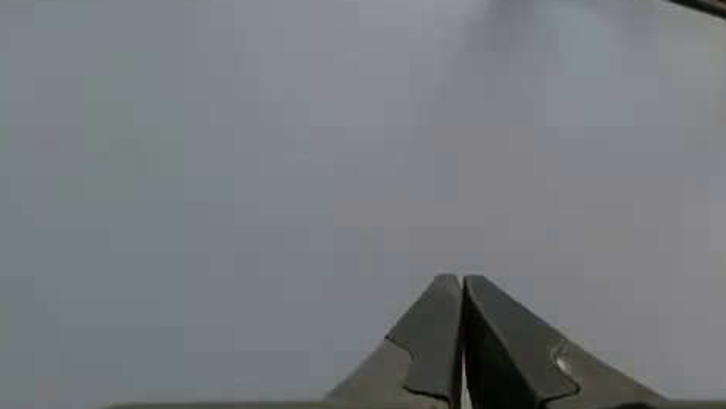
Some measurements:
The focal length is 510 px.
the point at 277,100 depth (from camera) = 322 millimetres.
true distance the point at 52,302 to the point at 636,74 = 502 millimetres.
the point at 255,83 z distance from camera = 333 millimetres.
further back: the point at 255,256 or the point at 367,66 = The point at 367,66.
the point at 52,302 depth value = 193 millimetres.
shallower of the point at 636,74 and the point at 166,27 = The point at 166,27.
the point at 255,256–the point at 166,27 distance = 220 millimetres.
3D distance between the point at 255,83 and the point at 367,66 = 90 millimetres.
